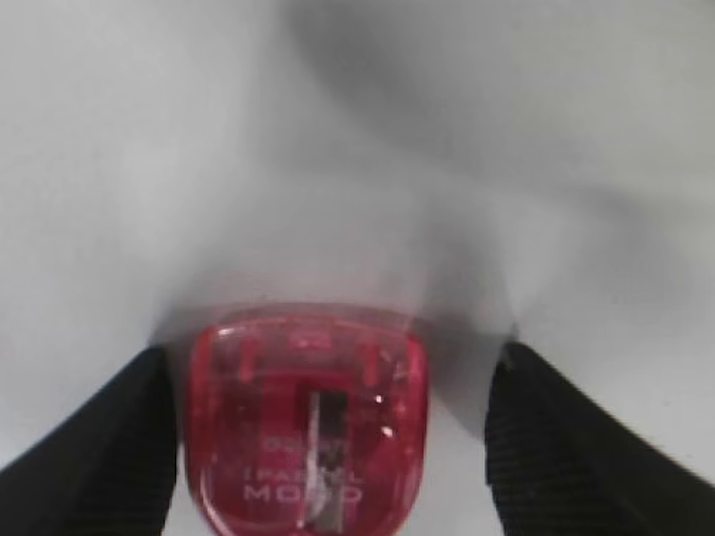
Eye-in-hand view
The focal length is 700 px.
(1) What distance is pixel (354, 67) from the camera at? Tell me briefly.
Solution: Pixel (354, 67) has a depth from the camera of 10.2cm.
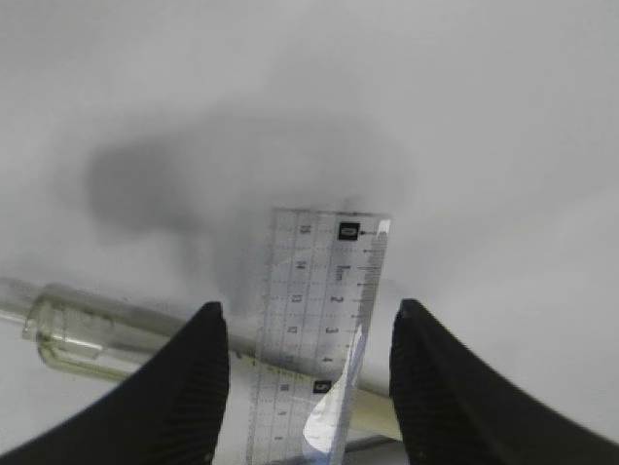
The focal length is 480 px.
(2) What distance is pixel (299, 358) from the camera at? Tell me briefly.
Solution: Pixel (299, 358) has a depth from the camera of 13.7cm.
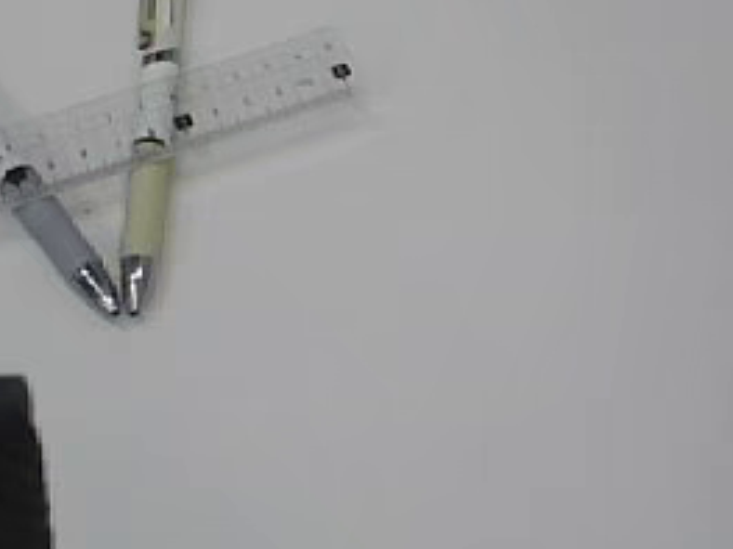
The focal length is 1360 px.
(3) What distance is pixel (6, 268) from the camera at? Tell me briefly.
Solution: Pixel (6, 268) has a depth from the camera of 39.3cm.
